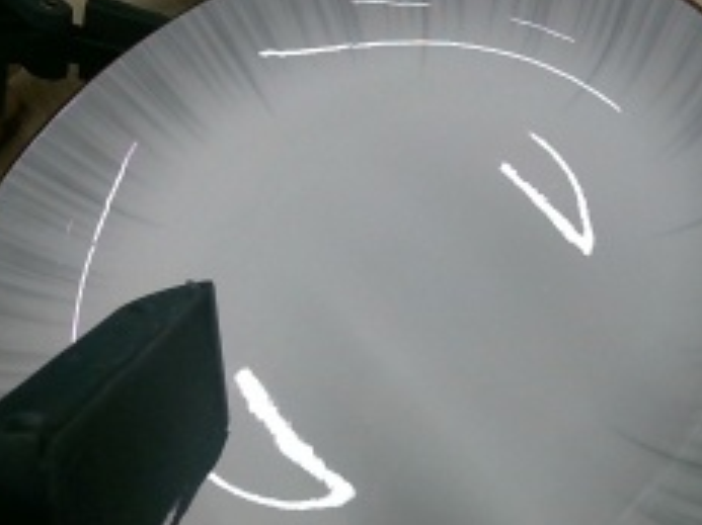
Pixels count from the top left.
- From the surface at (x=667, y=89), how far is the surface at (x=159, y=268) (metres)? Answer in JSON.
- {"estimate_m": 0.143}
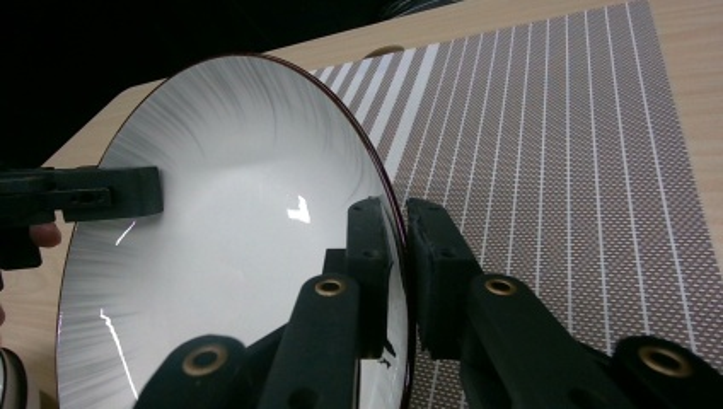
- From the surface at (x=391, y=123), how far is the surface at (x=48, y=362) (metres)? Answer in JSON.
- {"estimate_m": 0.304}
